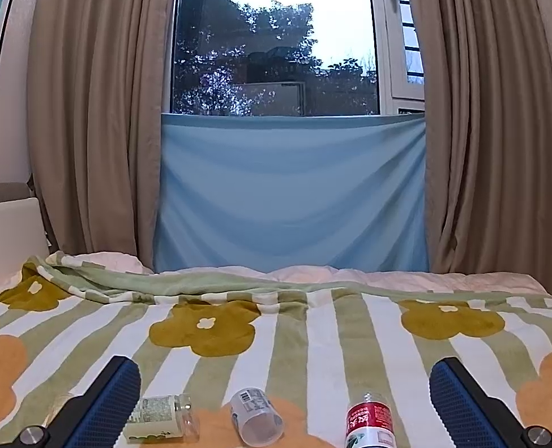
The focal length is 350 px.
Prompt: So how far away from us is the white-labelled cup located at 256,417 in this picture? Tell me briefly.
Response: Around 397 mm.

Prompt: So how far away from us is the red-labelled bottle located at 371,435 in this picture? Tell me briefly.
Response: Around 340 mm.

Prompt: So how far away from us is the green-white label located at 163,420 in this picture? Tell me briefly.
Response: Around 392 mm.

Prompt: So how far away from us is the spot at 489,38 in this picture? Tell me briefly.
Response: Around 979 mm.

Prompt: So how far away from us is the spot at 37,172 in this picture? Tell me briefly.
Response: Around 1153 mm.

